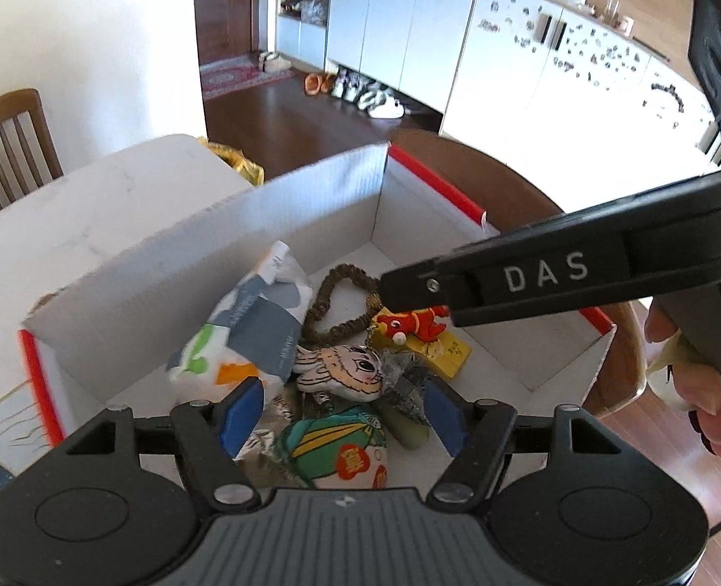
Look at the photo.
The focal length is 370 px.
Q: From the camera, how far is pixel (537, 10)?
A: around 43.0 in
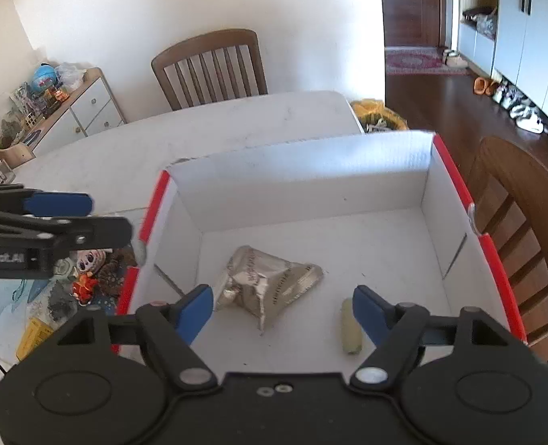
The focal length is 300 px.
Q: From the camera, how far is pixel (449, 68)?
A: around 79.2 in
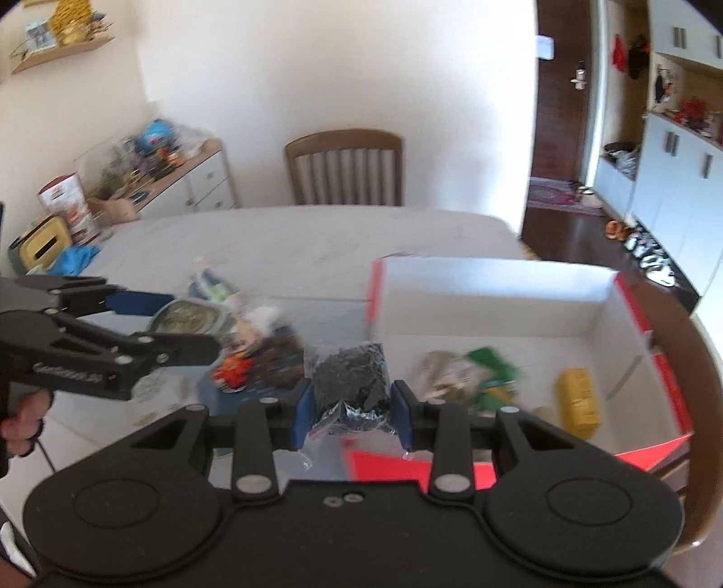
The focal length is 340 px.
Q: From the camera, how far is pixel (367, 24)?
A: around 34.4 in
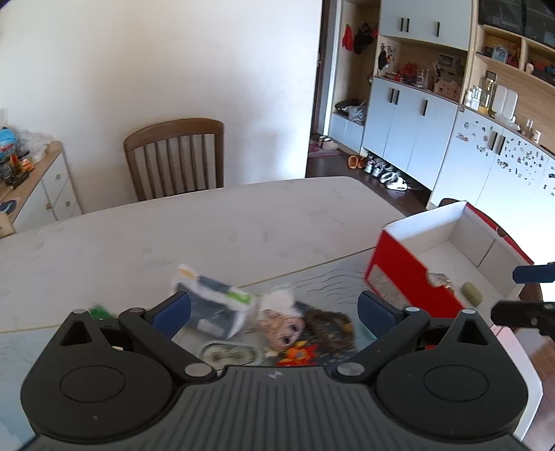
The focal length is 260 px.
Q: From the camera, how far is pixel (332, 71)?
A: around 100.6 in
